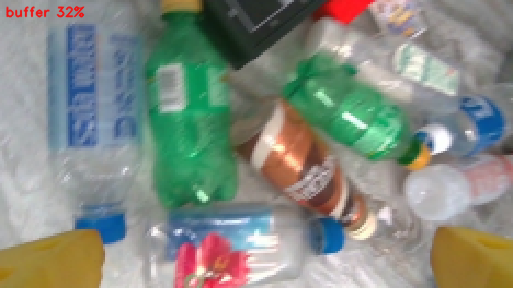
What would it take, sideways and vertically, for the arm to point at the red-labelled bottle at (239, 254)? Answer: Needs 1.8 cm to the left and 11.9 cm down to point at the red-labelled bottle at (239, 254).
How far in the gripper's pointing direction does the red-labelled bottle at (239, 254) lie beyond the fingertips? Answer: 10.8 cm.
